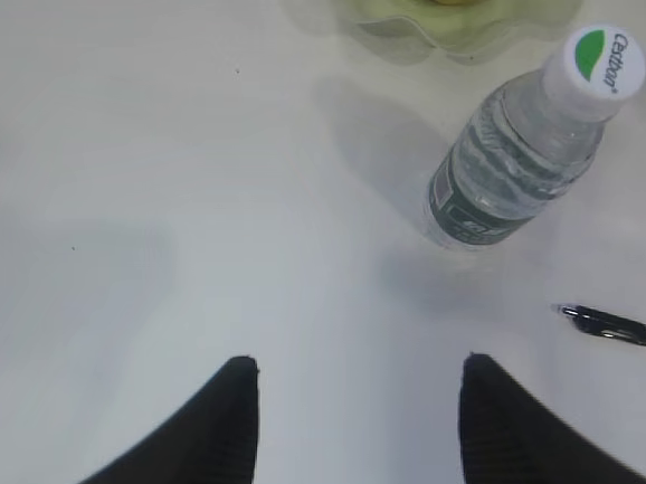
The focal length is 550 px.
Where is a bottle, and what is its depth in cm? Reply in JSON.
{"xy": [531, 139], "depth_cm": 22.9}
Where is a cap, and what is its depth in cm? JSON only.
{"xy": [596, 73], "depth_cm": 19.3}
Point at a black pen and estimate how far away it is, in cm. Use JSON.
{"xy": [596, 323], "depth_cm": 34.8}
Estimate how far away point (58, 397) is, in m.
0.308
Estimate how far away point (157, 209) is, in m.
0.341
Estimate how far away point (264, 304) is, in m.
0.333
